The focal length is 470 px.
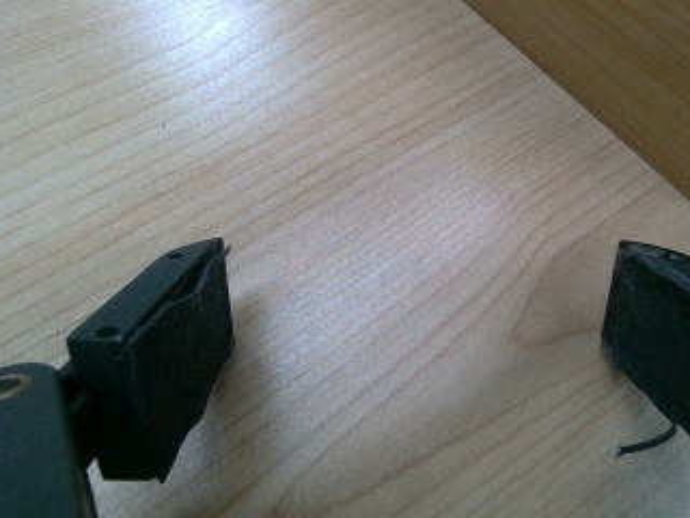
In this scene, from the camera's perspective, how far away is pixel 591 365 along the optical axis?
0.319 ft

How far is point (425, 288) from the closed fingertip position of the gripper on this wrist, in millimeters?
6

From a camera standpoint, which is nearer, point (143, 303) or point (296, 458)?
point (143, 303)

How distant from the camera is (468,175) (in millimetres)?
120

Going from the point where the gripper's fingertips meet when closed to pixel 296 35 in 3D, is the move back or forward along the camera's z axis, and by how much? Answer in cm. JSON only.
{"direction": "forward", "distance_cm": 3.3}

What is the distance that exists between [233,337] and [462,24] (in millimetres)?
117

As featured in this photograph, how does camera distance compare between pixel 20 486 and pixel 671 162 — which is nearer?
pixel 20 486

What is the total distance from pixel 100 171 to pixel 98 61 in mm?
42

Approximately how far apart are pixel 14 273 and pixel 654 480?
0.483 feet

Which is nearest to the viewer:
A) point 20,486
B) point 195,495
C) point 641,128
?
point 20,486

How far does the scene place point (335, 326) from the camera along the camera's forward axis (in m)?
0.10

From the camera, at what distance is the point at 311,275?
0.363 feet

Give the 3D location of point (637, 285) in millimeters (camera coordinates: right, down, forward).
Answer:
(51, 5, 78)

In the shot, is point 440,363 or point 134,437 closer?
point 134,437

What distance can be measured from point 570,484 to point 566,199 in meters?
0.07

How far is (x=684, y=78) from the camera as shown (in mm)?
98

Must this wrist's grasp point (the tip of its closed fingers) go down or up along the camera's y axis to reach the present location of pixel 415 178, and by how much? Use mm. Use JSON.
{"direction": "up", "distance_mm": 28}

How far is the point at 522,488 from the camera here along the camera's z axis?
8.8 cm

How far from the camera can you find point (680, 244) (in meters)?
0.11

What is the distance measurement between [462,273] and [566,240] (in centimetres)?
2.7

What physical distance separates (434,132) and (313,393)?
7.5 cm

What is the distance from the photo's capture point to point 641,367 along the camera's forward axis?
7.9 centimetres

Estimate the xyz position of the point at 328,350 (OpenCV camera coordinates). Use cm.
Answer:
(-0.3, 2.0, 10.3)

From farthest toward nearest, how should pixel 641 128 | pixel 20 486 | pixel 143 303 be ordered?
1. pixel 641 128
2. pixel 143 303
3. pixel 20 486

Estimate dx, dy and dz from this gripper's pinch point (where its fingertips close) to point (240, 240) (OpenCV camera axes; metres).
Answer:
(-0.041, -0.012, 0.003)

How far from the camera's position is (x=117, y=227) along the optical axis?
0.390 ft

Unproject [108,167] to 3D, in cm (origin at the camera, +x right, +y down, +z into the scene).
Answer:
(-6.2, -2.4, 12.7)
